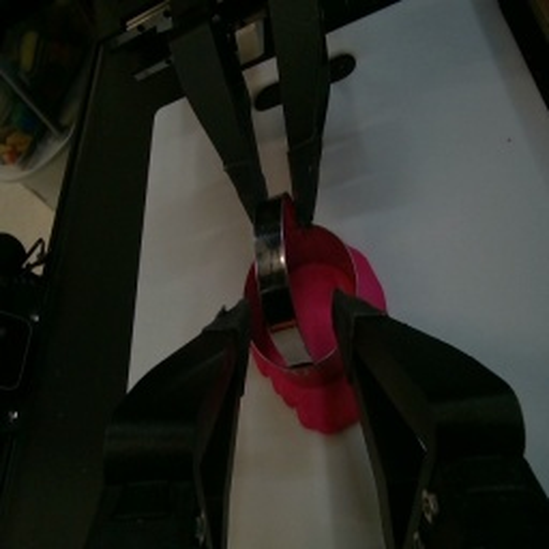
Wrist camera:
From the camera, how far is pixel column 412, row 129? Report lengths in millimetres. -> about 221 millimetres
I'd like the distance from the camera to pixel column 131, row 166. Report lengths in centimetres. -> about 30.5 centimetres
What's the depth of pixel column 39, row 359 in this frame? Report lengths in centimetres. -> about 26.4 centimetres
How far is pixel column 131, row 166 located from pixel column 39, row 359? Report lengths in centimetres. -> about 14.3 centimetres
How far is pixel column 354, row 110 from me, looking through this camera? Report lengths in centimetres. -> about 24.0 centimetres
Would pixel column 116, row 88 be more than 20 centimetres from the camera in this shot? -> yes
